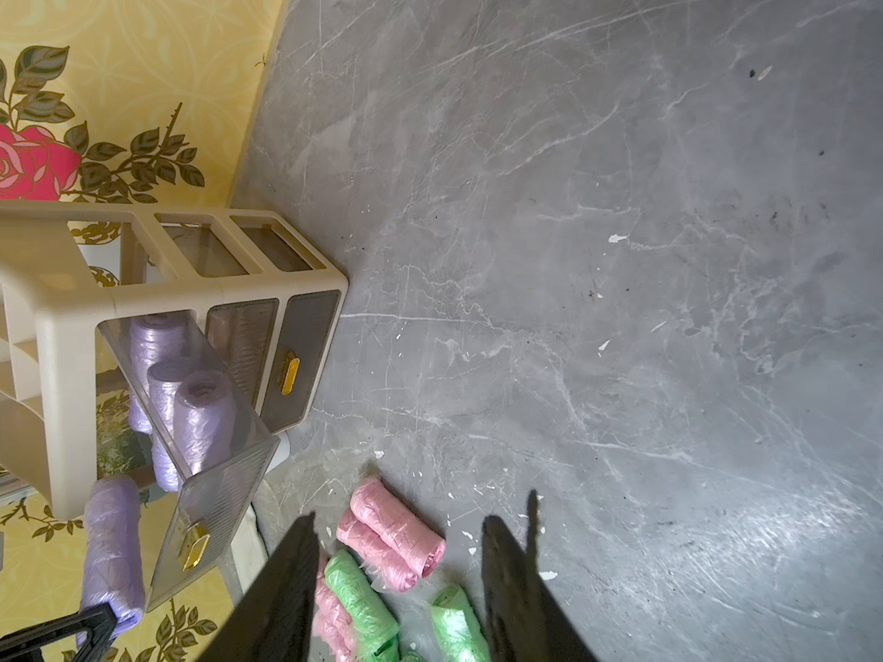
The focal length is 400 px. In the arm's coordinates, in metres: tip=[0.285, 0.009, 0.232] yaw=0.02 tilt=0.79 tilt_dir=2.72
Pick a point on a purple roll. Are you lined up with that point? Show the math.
Purple roll: pixel (113, 563)
Going straight down, the gripper lands at: (626, 354)
Gap right in the picture ≈ -0.252 m
Gap up in the picture ≈ -0.141 m
Picture right, in the arm's axes = (cos(yaw), sin(yaw)) = (cos(0.02), sin(0.02)) = (1.000, 0.020)
Picture up, in the arm's axes = (-sin(yaw), cos(yaw)) = (-0.020, 1.000)
Move = gap right · picture right + gap up · picture up = -0.252 · (1.000, 0.020) + (-0.141) · (-0.020, 1.000) = (-0.249, -0.146) m
New position = tip + move = (0.285, 0.009) + (-0.249, -0.146) = (0.036, -0.137) m
Distance to move = √((-0.249)² + (-0.146)²) = 0.289 m
Lined up (within 0.02 m)? 0.289 ≥ 0.02, so no
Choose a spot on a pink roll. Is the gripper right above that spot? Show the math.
Pink roll: pixel (375, 504)
Going straight down, the gripper lands at: (626, 354)
Gap right in the picture ≈ -0.208 m
Gap up in the picture ≈ -0.182 m
Picture right, in the arm's axes = (cos(yaw), sin(yaw)) = (cos(0.02), sin(0.02)) = (1.000, 0.020)
Picture up, in the arm's axes = (-sin(yaw), cos(yaw)) = (-0.020, 1.000)
Move = gap right · picture right + gap up · picture up = -0.208 · (1.000, 0.020) + (-0.182) · (-0.020, 1.000) = (-0.204, -0.186) m
New position = tip + move = (0.285, 0.009) + (-0.204, -0.186) = (0.081, -0.177) m
Distance to move = √((-0.204)² + (-0.186)²) = 0.276 m
Lined up (within 0.02 m)? 0.276 ≥ 0.02, so no
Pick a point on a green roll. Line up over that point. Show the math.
Green roll: pixel (461, 638)
Going straight down, the gripper lands at: (626, 354)
Gap right in the picture ≈ -0.100 m
Gap up in the picture ≈ -0.254 m
Picture right, in the arm's axes = (cos(yaw), sin(yaw)) = (cos(0.02), sin(0.02)) = (1.000, 0.020)
Picture up, in the arm's axes = (-sin(yaw), cos(yaw)) = (-0.020, 1.000)
Move = gap right · picture right + gap up · picture up = -0.100 · (1.000, 0.020) + (-0.254) · (-0.020, 1.000) = (-0.095, -0.256) m
New position = tip + move = (0.285, 0.009) + (-0.095, -0.256) = (0.190, -0.247) m
Distance to move = √((-0.095)² + (-0.256)²) = 0.273 m
Lined up before the move (within 0.02 m)? 0.273 ≥ 0.02, so no
